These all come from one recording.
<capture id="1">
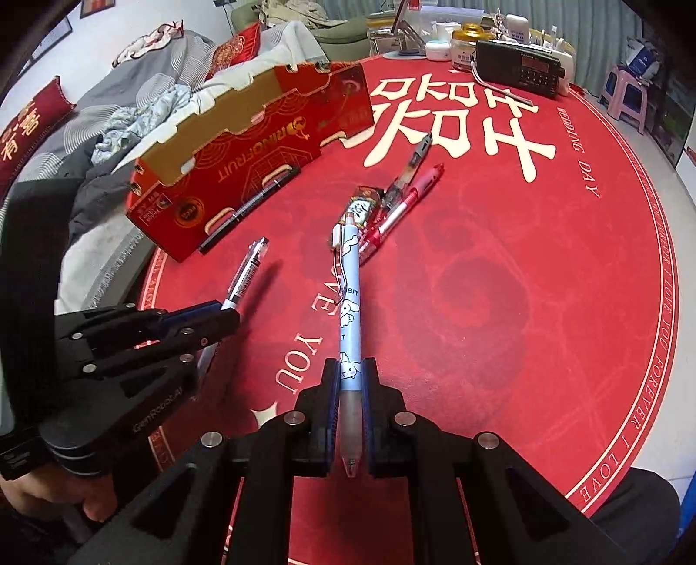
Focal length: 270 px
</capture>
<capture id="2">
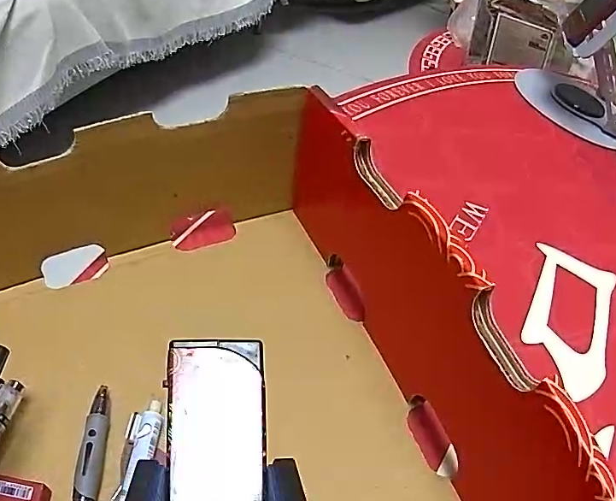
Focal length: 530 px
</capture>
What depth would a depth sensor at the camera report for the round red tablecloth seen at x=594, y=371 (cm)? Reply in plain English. That's 27.5 centimeters.
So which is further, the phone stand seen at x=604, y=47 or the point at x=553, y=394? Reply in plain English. The phone stand seen at x=604, y=47 is the farther one.
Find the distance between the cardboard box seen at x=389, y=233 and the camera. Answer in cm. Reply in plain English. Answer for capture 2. It's about 23.3 centimeters away.
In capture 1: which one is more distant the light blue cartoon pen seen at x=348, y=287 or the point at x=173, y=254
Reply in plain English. My answer is the point at x=173, y=254.
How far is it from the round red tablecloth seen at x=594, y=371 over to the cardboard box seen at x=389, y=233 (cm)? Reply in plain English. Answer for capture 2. It's about 15.9 centimeters.
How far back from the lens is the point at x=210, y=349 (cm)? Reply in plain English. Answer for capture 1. Close to 16.0 centimeters.
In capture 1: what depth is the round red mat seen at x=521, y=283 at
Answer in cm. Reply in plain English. Roughly 15.8 centimeters.
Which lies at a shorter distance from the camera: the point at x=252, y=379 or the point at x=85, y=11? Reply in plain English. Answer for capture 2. The point at x=252, y=379, I think.
